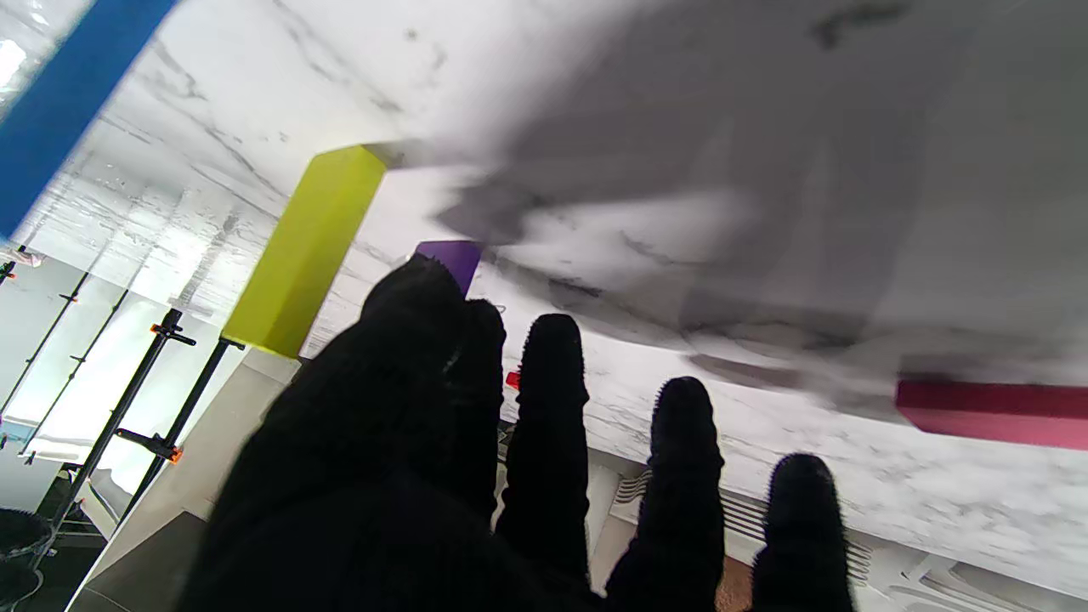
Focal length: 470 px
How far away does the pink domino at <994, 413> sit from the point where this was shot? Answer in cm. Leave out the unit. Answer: 9.1
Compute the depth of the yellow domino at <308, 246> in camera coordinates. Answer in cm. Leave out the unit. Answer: 8.6
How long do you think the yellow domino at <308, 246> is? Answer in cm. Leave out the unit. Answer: 4.3
